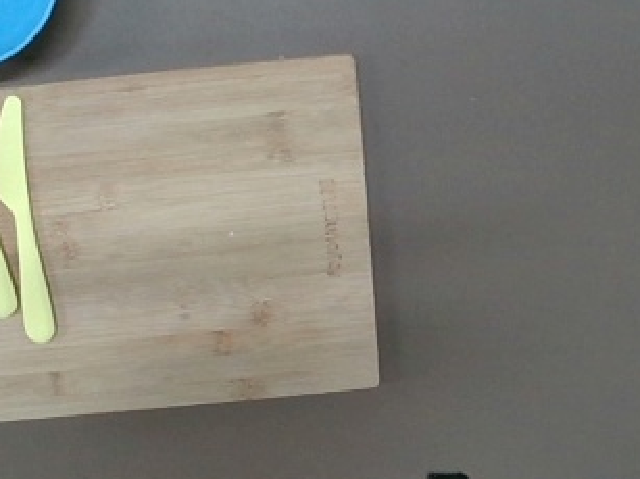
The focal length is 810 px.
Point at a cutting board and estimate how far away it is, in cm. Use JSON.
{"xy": [128, 236], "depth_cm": 56.7}
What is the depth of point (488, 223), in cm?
57.6
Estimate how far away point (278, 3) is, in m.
0.555
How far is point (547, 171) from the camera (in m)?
0.571
